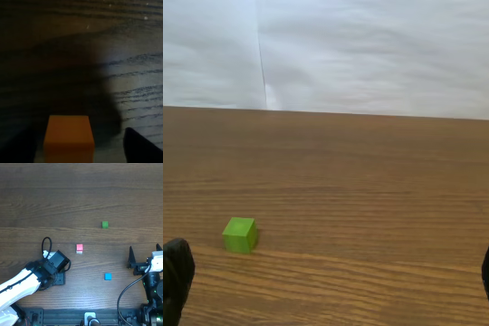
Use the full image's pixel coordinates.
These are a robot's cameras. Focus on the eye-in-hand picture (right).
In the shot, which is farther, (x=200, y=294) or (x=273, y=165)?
(x=273, y=165)

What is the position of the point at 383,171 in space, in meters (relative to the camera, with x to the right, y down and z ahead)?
(0.087, 0.013, 0.445)

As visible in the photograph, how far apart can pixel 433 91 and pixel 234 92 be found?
0.42m

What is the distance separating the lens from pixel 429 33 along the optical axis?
53.0cm

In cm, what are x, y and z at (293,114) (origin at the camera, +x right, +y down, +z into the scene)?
(-6.9, -10.2, 63.1)

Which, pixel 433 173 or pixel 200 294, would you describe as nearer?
pixel 200 294

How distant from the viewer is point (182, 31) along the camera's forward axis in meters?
0.60

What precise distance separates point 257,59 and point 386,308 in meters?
0.52

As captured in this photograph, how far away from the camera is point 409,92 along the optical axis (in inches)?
23.33

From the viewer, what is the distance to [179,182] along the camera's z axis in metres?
0.43

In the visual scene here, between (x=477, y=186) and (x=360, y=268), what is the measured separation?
22.4 cm

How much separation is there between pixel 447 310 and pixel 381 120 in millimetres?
405

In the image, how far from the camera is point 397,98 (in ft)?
1.98

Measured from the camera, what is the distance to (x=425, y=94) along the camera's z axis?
58.9 cm

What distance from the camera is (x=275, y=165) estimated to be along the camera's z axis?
468 millimetres

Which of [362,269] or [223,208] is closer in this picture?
[362,269]

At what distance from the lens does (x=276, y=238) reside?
337 millimetres
